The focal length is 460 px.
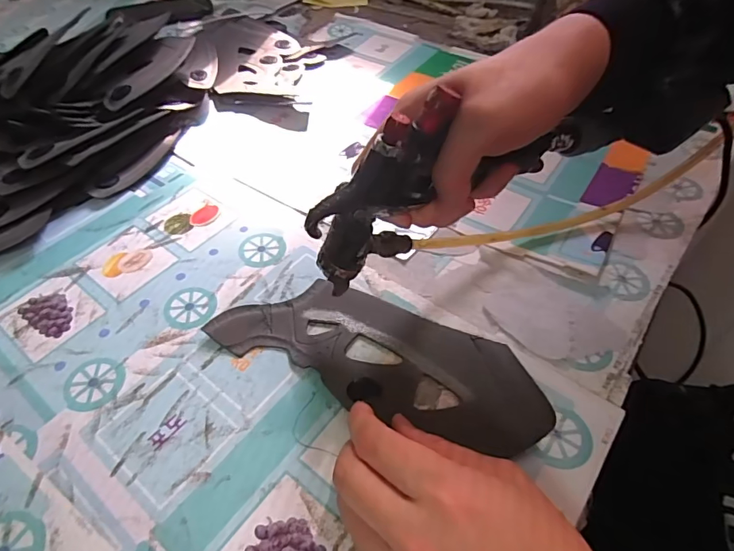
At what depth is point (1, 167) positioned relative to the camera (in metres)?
0.405

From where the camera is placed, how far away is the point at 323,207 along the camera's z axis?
0.849ft

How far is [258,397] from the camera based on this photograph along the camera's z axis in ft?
1.001

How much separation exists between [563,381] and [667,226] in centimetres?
20.2

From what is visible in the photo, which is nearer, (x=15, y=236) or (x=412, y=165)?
(x=412, y=165)

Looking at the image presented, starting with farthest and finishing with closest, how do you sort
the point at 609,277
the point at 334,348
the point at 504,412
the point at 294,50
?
the point at 294,50, the point at 609,277, the point at 334,348, the point at 504,412

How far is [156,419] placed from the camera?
29.2cm

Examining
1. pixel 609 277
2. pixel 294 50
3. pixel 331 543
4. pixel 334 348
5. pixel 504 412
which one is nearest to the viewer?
pixel 331 543

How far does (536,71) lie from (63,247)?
39.4 cm

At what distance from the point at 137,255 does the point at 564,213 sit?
0.387m

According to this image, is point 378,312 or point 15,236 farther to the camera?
point 15,236

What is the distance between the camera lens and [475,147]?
0.243 m

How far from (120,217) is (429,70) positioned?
44.1 cm

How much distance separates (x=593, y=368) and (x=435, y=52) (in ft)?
1.654

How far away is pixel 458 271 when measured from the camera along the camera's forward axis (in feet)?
1.257

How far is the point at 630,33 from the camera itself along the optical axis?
0.910 feet

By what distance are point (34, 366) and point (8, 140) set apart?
0.270m

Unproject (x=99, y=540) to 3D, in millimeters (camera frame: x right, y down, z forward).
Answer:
(-136, 134, 224)

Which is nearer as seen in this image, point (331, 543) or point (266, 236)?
point (331, 543)

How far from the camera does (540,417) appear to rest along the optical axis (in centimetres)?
29.2

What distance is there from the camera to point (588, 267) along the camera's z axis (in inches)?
14.77

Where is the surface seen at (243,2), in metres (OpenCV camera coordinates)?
(-0.216, -0.479, 0.792)

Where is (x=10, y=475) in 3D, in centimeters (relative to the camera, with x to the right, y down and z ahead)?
(-19.8, 11.1, 24.1)
